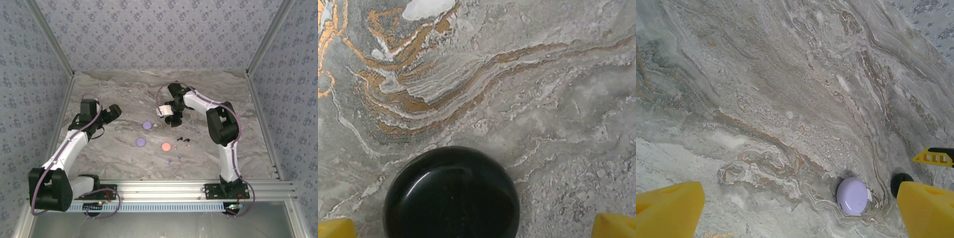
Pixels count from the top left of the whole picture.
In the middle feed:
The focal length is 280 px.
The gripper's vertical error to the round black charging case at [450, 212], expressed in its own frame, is 0.3cm up.
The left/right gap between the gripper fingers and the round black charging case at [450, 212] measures 0.8cm left.
